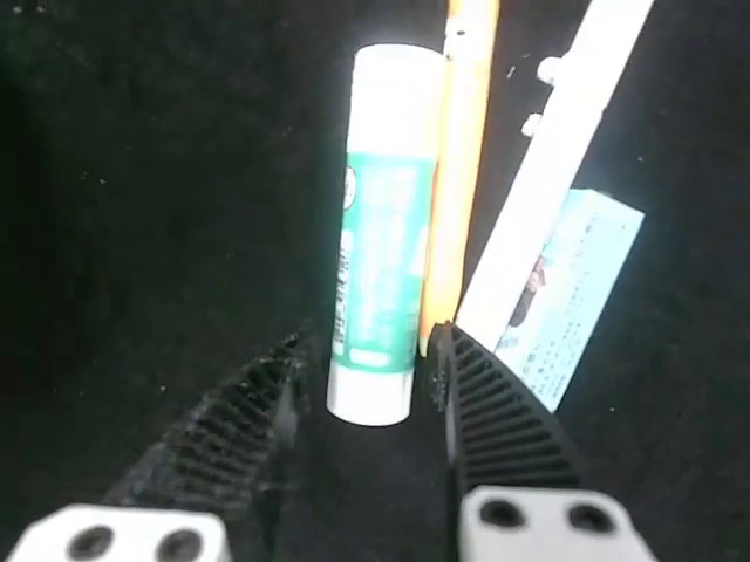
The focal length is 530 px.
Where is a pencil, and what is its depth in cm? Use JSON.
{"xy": [463, 139], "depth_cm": 12.2}
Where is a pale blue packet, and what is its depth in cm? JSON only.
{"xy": [573, 293], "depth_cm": 12.2}
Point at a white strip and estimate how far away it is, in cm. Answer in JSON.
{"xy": [561, 151], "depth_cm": 12.0}
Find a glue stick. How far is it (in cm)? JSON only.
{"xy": [382, 235], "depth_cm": 11.9}
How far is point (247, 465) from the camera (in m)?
0.089
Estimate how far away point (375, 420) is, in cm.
12.7
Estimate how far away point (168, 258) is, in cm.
13.1
